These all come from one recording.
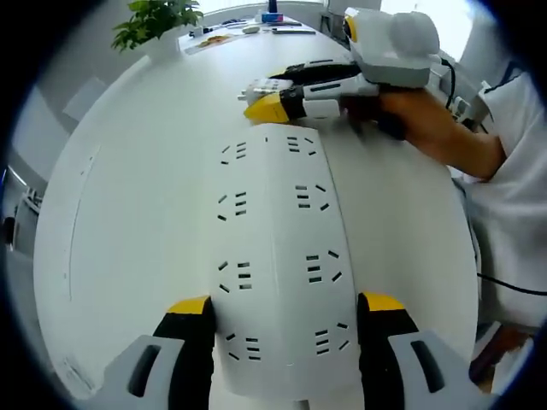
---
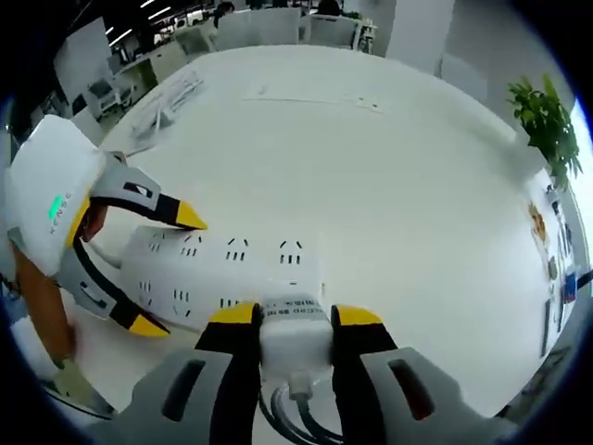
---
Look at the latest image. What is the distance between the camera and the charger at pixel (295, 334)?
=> Approximately 3.0in.
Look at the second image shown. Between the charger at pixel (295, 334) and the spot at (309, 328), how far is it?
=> I get 0.3in.
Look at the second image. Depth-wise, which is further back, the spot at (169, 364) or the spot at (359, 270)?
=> My answer is the spot at (359, 270).
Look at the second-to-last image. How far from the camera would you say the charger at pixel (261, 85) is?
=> Its depth is about 6.2in.
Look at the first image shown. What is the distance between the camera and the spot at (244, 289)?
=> About 3.6in.
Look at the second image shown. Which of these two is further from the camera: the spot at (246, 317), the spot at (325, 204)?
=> the spot at (325, 204)
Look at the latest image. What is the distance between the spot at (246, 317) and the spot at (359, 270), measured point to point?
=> They're about 4.9in apart.
